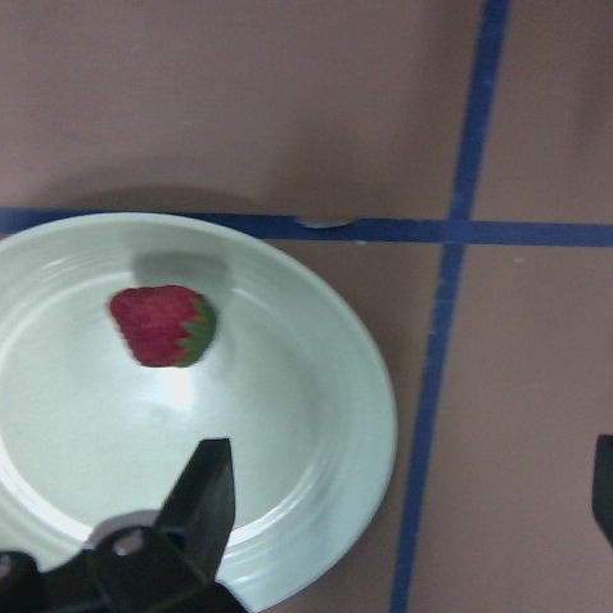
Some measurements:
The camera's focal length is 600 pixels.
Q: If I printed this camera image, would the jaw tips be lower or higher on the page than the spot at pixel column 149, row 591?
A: Higher.
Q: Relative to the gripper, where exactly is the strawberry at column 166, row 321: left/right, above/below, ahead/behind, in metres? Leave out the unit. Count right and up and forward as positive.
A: [-0.08, 0.02, 0.06]
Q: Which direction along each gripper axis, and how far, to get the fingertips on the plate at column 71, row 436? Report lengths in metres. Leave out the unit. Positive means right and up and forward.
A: [-0.14, -0.03, 0.08]
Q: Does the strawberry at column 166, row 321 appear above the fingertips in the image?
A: Yes.
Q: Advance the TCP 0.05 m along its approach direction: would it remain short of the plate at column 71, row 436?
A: Yes.
